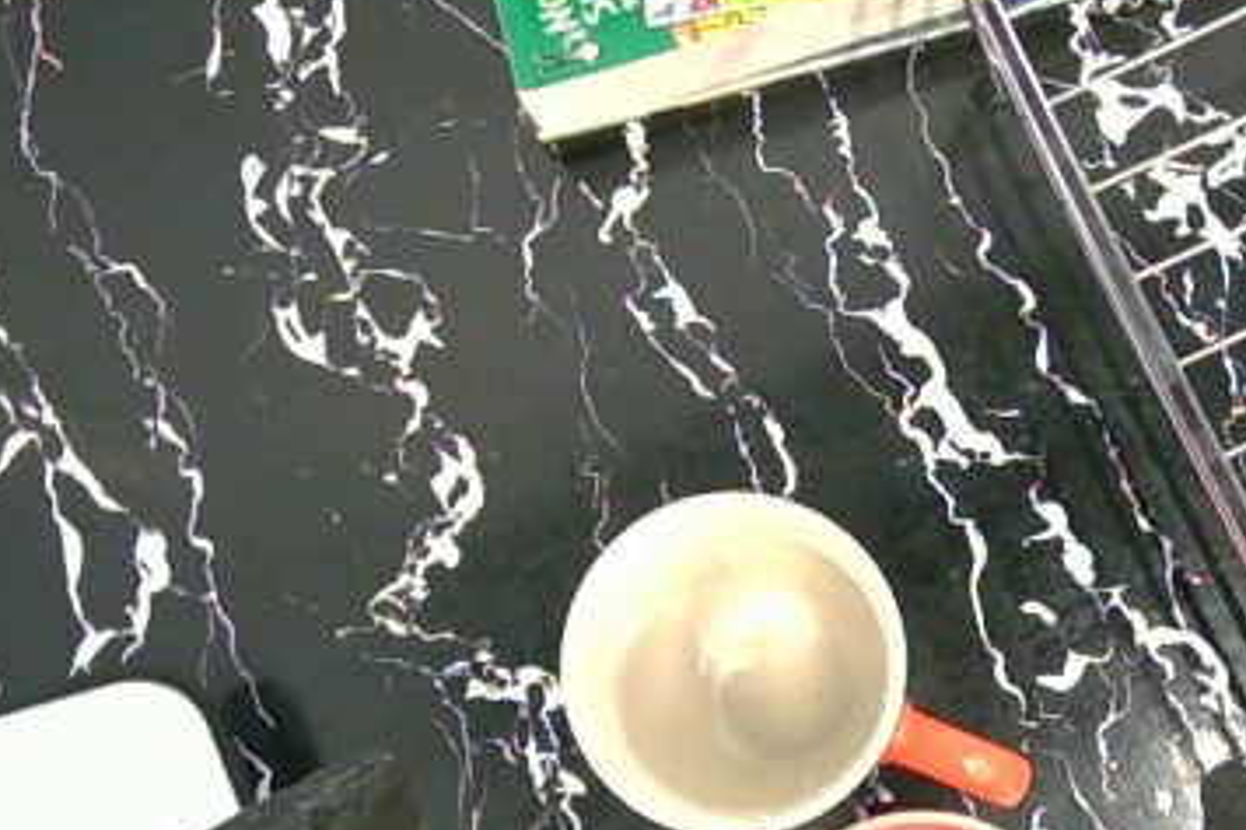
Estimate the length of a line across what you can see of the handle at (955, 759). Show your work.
True size ≈ 3.6 cm
Edges: (893, 731), (1024, 791)
Size in pixels = √((1024 − 893)² + (791 − 731)²) = 144 px
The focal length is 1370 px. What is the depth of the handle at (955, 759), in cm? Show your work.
Distance from the camera = focal length × true size ÷ size in pixels = 1370 × 3.6 ÷ 144 = 34.2 cm
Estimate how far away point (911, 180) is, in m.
0.44
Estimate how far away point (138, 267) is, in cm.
45.9
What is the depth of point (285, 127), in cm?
45.9
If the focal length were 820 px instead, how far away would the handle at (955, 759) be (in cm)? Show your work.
Distance from the camera = focal length × true size ÷ size in pixels = 820 × 3.6 ÷ 144 = 20.5 cm
